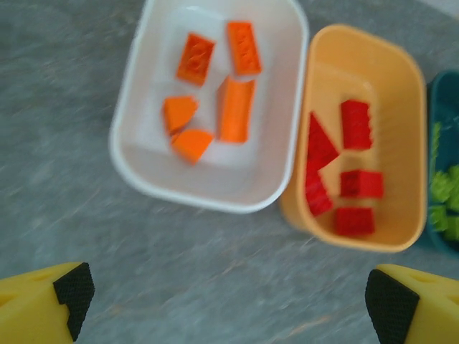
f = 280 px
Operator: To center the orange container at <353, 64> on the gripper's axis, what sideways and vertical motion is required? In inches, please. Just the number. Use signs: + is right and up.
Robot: 6.4, 1.5
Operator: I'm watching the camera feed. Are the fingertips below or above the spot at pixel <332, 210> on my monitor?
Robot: below
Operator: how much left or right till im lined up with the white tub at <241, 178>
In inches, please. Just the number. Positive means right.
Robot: 0.5
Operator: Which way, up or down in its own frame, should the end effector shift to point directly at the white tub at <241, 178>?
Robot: down
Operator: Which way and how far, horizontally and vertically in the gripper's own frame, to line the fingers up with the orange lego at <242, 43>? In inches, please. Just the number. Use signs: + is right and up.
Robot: 0.5, 2.6
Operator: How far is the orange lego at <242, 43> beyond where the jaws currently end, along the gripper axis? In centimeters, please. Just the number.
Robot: 29.3
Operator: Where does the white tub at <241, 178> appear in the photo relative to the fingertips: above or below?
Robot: above
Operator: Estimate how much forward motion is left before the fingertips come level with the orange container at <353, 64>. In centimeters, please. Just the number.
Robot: 32.9
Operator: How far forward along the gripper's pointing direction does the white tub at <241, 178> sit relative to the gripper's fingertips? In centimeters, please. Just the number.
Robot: 21.4
